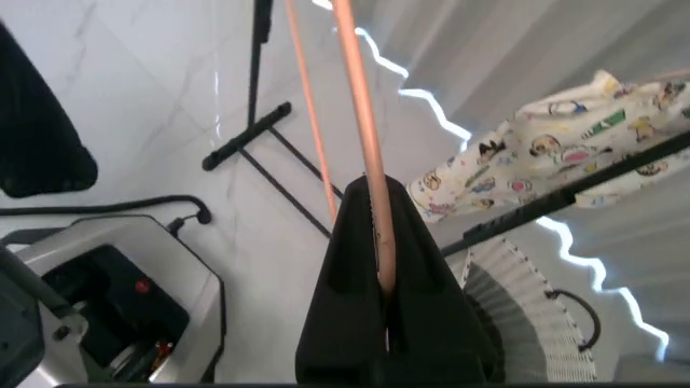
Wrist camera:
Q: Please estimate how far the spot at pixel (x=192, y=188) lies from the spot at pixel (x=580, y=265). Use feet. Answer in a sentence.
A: Between the spot at pixel (x=192, y=188) and the spot at pixel (x=580, y=265), the distance is 5.2 ft.
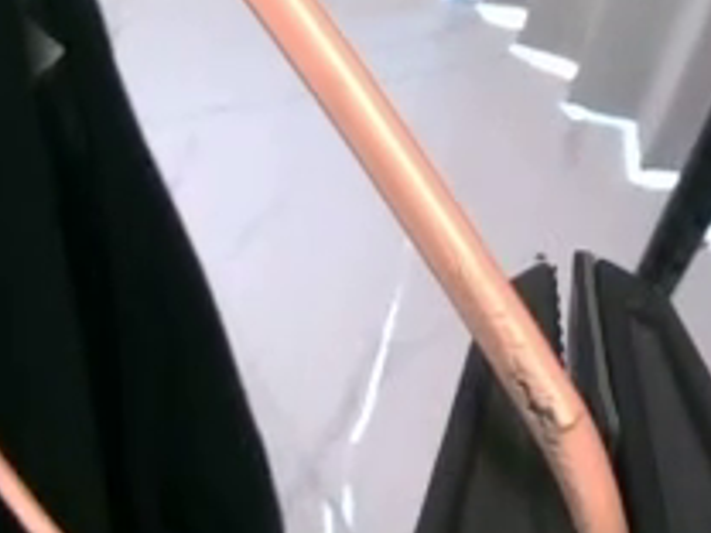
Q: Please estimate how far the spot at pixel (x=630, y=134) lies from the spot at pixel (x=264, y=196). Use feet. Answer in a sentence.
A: Between the spot at pixel (x=630, y=134) and the spot at pixel (x=264, y=196), the distance is 2.2 ft.
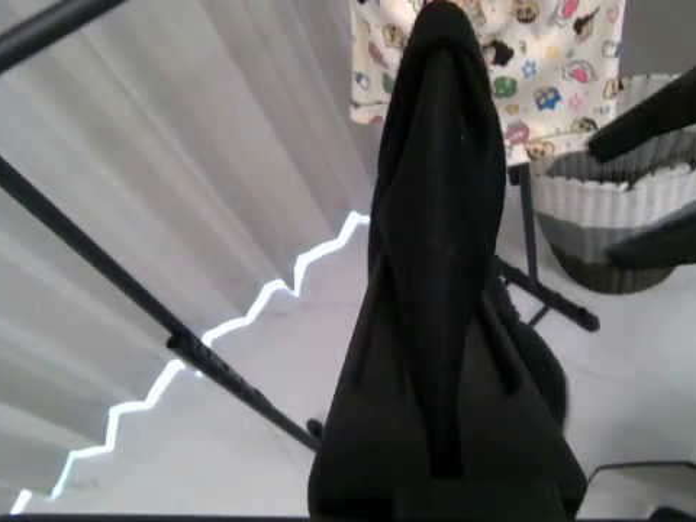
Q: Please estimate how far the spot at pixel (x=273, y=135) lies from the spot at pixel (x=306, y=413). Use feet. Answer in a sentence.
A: Between the spot at pixel (x=273, y=135) and the spot at pixel (x=306, y=413), the distance is 2.7 ft.
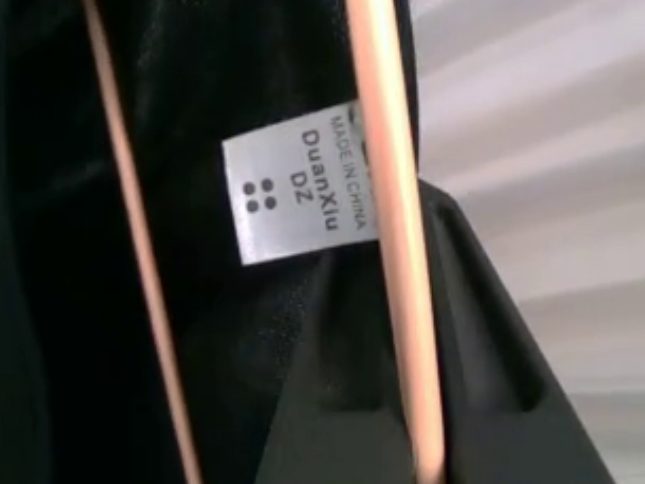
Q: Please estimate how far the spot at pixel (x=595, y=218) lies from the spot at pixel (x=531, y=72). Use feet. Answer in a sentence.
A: Between the spot at pixel (x=595, y=218) and the spot at pixel (x=531, y=72), the distance is 1.0 ft.
